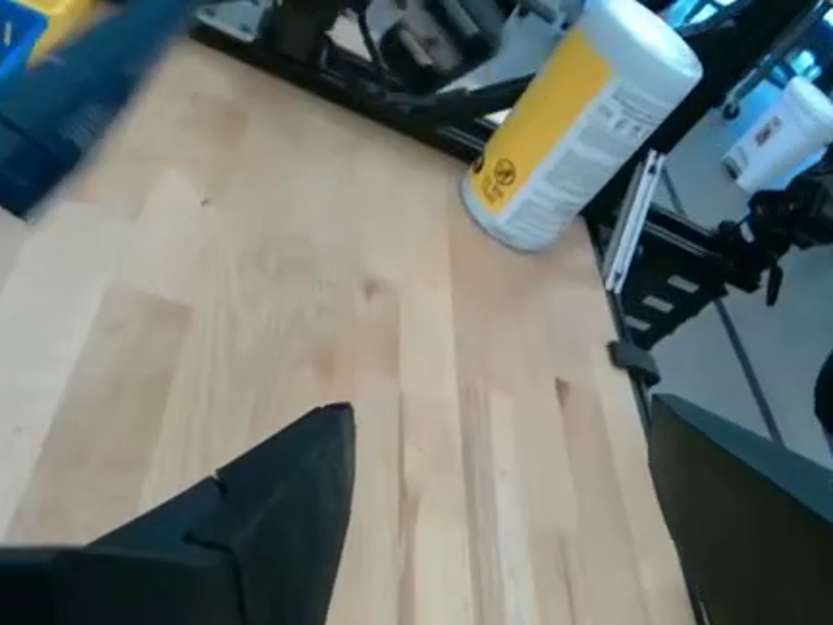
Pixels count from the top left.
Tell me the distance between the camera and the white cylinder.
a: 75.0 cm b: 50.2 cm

b: 50.2 cm

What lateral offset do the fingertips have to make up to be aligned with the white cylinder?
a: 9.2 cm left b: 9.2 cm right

b: 9.2 cm right

